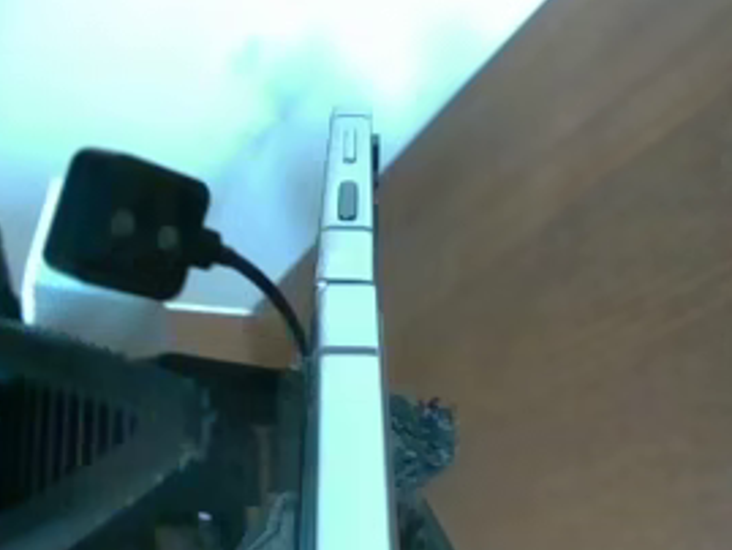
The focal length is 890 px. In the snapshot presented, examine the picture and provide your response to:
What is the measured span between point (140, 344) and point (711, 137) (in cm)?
30.5

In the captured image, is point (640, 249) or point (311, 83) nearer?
point (640, 249)

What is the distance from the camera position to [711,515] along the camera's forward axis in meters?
0.422

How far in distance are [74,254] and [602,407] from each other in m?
0.325

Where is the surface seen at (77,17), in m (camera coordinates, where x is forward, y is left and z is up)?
(0.593, 0.197, 0.176)

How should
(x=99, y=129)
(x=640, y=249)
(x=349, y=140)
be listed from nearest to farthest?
(x=349, y=140), (x=640, y=249), (x=99, y=129)

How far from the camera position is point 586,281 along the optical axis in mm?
524

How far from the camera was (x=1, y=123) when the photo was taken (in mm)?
705

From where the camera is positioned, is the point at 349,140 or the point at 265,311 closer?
the point at 349,140

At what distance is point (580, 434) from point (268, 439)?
0.260 m

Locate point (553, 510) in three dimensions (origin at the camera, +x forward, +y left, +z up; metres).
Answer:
(0.532, -0.111, -0.138)

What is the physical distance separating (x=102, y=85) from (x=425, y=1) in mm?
256

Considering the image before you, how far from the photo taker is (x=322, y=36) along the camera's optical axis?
62.2 cm

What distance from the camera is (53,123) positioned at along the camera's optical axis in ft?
2.324

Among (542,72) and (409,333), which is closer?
(542,72)

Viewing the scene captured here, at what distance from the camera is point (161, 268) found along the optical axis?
0.971ft

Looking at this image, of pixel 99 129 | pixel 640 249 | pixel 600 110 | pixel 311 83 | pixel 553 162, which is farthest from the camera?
pixel 99 129

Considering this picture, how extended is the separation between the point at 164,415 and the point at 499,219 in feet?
1.483

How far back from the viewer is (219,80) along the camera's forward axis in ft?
2.185

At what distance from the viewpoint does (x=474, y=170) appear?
25.92 inches

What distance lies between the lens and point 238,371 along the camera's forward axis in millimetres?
309

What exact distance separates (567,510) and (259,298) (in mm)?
605

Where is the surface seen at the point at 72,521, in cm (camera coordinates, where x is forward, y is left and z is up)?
(20.2, 6.6, -5.5)
